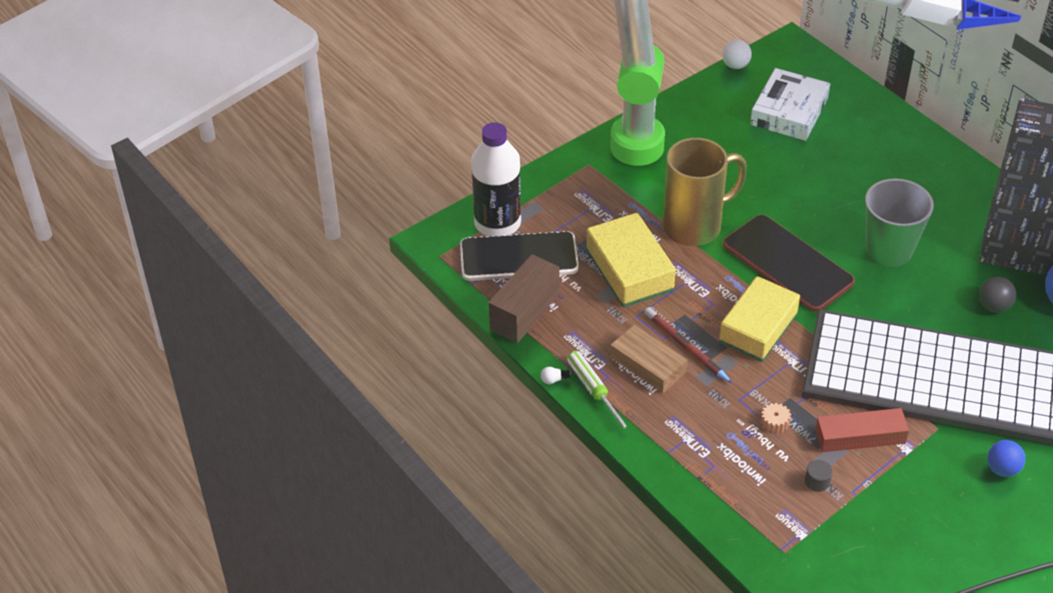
what is distance between the screwdriver at [591, 381] and the phone at [788, 262]
1) 32 cm 2) 18 cm 3) 11 cm 4) 54 cm
Answer: 1
depth of the box at [790, 104] relative to the screwdriver at [591, 381], how much more
1) 31 cm 2) 18 cm
Answer: 1
Find the distance between the block at [524, 298] and the camera.
1) 361 cm 2) 197 cm
Answer: 2
